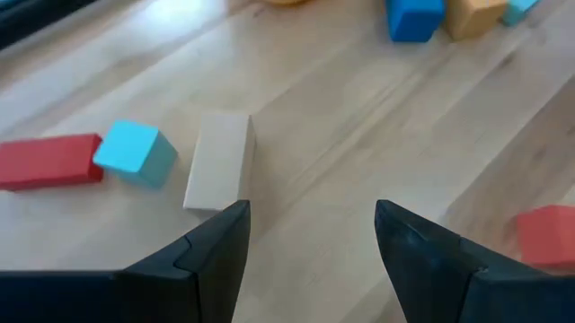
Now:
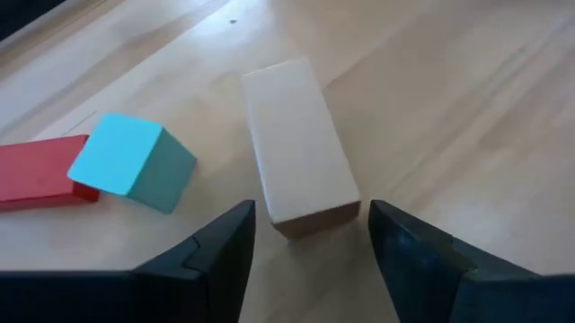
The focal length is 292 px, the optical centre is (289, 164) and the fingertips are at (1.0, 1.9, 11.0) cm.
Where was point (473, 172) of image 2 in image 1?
[350, 164]
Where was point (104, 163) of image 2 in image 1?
[121, 153]
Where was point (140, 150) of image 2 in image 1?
[145, 145]
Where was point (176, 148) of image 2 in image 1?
[166, 145]
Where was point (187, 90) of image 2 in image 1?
[168, 102]
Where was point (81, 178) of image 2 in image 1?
[106, 162]
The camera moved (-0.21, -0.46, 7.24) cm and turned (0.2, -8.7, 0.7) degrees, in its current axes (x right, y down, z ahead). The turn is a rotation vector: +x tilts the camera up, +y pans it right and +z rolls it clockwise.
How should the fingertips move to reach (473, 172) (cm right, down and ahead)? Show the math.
Same point in image 1: (350, 164)
Lens distortion: small
Without the rotation = (350, 164) rotated by (-0.2, 8.7, -0.7) degrees = (398, 164)
Parallax in x = 398 - 473 = -75 px
Pixels from centre = 398 - 289 = 109 px
Depth = (focal length * move right - pixels from centre * move ahead) / parallax = (292 * (-0.21) - 109 * 7.24) / (-75) = (-61.32 - 789.16) / (-75) = -850.48 / (-75) = 11.3 cm
Right of the camera = (x - centre x) * depth / focal length = (473 - 289) * 11.3 / 292 = 7.1 cm
Down from the camera = (y - centre y) * depth / focal length = (172 - 164) * 11.3 / 292 = 0.3 cm
Offset = (right, down, depth) - fingertips = (7.1, 0.3, 11.3) - (1.0, 1.9, 11.0) = (6.1, -1.6, 0.3) cm
Would the fingertips close on that exact spot? no
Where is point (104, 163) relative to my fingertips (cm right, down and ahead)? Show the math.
Same point in image 1: (121, 153)
Lens distortion: small
Without the rotation = (121, 153) rotated by (-0.2, 8.7, -0.7) degrees = (176, 156)
Parallax in x = 176 - 104 = 72 px
Pixels from centre = 176 - 289 = -113 px
Depth = (focal length * move right - pixels from centre * move ahead) / parallax = (292 * (-0.21) - (-113) * 7.24) / 72 = (-61.32 - (-818.12)) / 72 = 756.8 / 72 = 10.5 cm
Right of the camera = (x - centre x) * depth / focal length = (104 - 289) * 10.5 / 292 = -6.7 cm
Down from the camera = (y - centre y) * depth / focal length = (163 - 164) * 10.5 / 292 = 0.0 cm
Offset = (right, down, depth) - fingertips = (-6.7, 0.0, 10.5) - (1.0, 1.9, 11.0) = (-7.7, -1.9, -0.5) cm
Would the fingertips close on that exact spot? no
